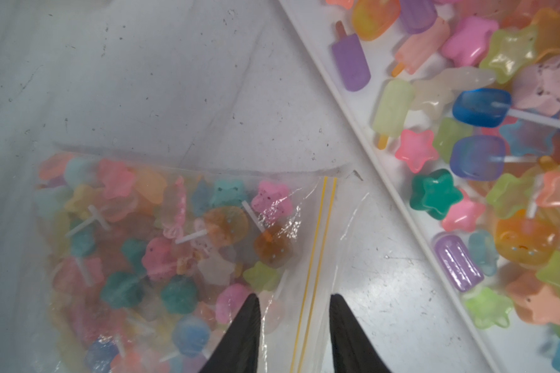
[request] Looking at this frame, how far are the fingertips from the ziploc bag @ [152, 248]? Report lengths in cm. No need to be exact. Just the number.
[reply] 9
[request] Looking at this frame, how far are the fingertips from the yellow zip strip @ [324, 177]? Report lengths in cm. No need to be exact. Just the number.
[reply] 7
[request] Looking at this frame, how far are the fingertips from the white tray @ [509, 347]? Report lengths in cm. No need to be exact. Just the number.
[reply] 12
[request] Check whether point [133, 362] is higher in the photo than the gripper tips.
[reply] no
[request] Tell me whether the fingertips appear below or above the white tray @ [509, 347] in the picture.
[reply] above
